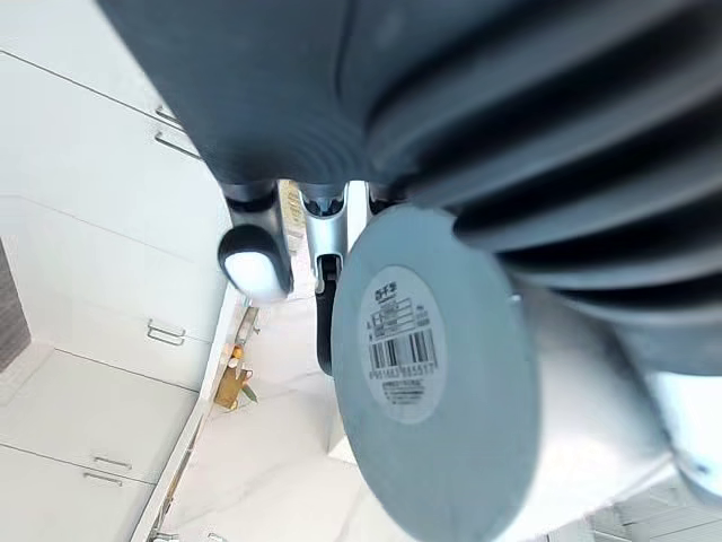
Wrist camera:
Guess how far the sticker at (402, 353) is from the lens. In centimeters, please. 8.9
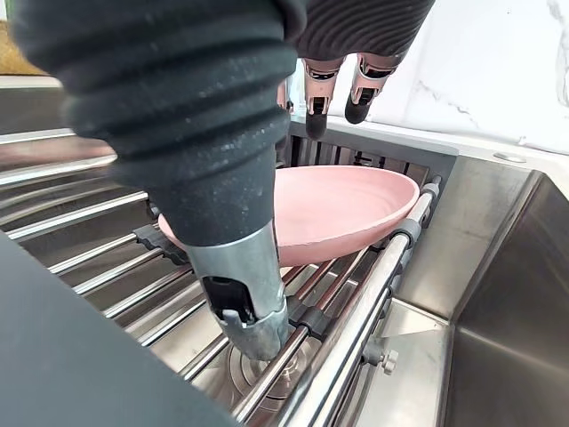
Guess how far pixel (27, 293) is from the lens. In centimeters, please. 8.1
